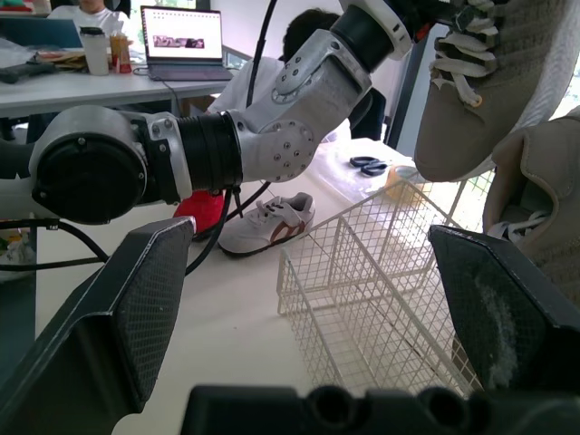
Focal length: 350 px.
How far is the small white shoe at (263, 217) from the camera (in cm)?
49.9
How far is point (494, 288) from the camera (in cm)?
7.1
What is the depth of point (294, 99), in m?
0.264
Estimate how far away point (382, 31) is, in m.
0.259
